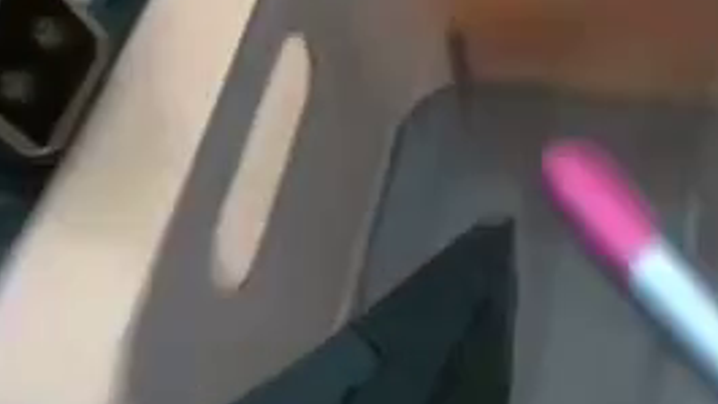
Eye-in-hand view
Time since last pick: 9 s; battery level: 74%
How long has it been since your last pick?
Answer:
It has been 9 seconds since my last pick.
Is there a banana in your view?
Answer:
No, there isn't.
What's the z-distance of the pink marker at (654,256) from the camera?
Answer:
8 in
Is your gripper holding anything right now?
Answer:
No, nothing can be seen held in the gripper.
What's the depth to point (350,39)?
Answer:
8 in
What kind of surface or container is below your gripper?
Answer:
A grey plastic bin or tray
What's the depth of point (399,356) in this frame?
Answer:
3 in
